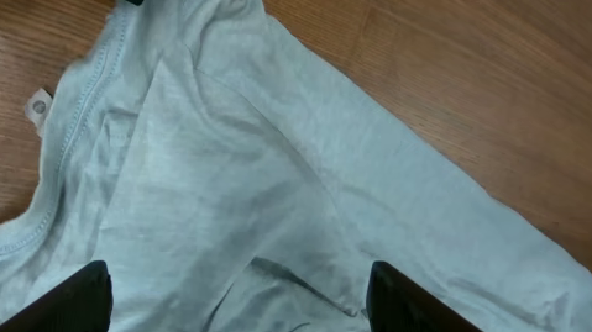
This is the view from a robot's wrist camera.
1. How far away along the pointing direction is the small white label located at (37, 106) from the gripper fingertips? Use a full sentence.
Ignoring sideways offset, the small white label located at (37, 106) is ahead of the fingertips along the approach axis by 0.115 m.
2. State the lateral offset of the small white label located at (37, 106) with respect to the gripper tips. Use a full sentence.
The side-to-side move that centers the gripper on the small white label located at (37, 106) is 0.102 m to the left.
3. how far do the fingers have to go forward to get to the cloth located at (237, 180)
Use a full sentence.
Ignoring sideways offset, the cloth located at (237, 180) is ahead of the fingertips along the approach axis by 0.140 m.
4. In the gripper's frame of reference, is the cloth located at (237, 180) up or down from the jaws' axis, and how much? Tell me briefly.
Shift 0.060 m down.
